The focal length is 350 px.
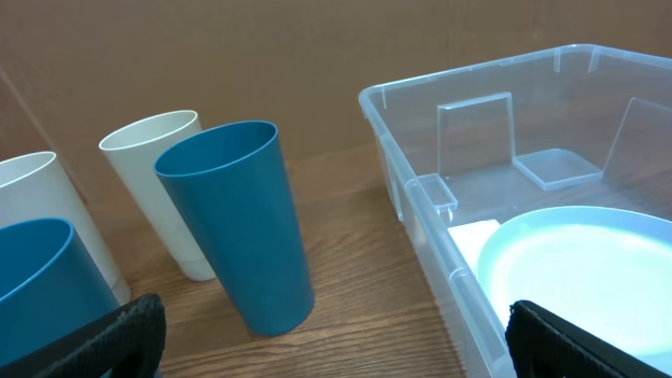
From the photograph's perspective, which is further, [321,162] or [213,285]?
[321,162]

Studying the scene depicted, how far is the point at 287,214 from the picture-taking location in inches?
10.31

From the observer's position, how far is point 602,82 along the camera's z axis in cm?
39.6

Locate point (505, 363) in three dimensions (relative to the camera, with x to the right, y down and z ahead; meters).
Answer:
(0.058, 0.060, 0.118)

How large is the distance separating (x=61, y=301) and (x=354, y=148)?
482 mm

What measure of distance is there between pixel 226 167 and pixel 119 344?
0.148 metres

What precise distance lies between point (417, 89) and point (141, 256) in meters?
0.399

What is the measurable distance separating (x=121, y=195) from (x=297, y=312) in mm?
488

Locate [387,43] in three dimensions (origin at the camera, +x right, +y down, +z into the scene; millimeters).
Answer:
(80, -227, 542)

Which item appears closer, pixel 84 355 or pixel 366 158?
pixel 84 355

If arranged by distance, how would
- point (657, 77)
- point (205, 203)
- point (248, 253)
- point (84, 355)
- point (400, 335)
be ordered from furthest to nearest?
point (657, 77) > point (400, 335) > point (248, 253) > point (205, 203) > point (84, 355)

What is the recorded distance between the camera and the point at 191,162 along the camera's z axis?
0.276 meters

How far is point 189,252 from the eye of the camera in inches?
14.26

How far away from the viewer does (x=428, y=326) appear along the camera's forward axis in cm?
27.8

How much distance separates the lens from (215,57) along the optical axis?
0.529 metres

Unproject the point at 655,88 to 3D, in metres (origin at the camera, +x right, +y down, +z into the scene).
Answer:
(0.311, -0.098, 0.333)

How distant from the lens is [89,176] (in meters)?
0.601

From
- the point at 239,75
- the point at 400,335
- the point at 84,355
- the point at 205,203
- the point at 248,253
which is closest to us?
the point at 84,355

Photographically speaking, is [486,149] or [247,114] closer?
[486,149]

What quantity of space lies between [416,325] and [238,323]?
16.0cm

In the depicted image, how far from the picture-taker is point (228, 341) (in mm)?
306

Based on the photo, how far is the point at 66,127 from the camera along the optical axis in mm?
557

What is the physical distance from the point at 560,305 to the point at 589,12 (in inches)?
20.84
